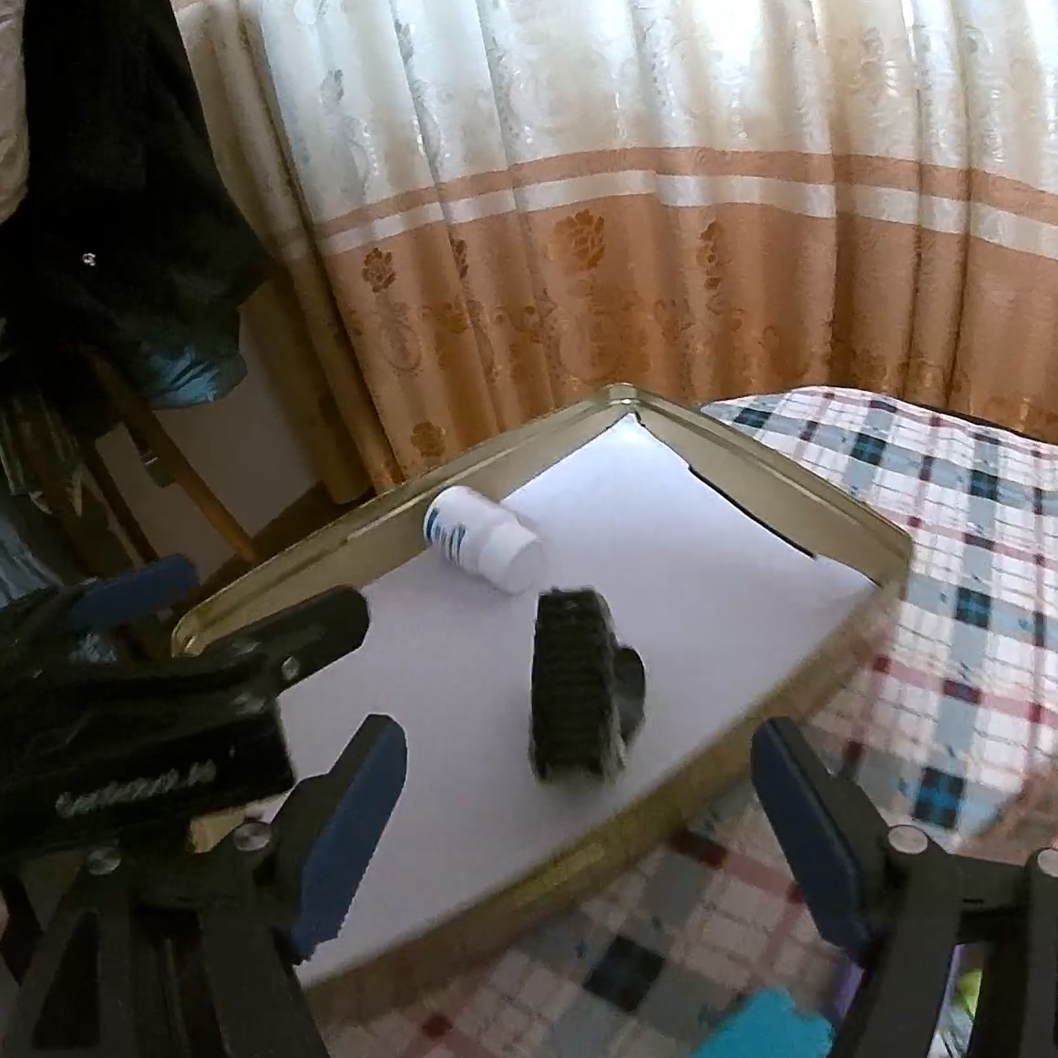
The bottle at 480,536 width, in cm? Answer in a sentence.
The real width of the bottle at 480,536 is roughly 4 cm.
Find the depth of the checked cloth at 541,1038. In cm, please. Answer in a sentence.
Along the camera's viewing axis, the checked cloth at 541,1038 is 14 cm out.
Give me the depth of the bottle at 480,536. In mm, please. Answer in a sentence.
The distance from the camera to the bottle at 480,536 is 263 mm.
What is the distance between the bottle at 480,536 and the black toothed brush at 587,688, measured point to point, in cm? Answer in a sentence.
The segment joining the bottle at 480,536 and the black toothed brush at 587,688 has a length of 11 cm.
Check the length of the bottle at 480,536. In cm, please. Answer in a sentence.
The actual length of the bottle at 480,536 is close to 7 cm.
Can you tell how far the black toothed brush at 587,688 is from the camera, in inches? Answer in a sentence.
From the viewpoint of this photo, the black toothed brush at 587,688 is 7 in away.
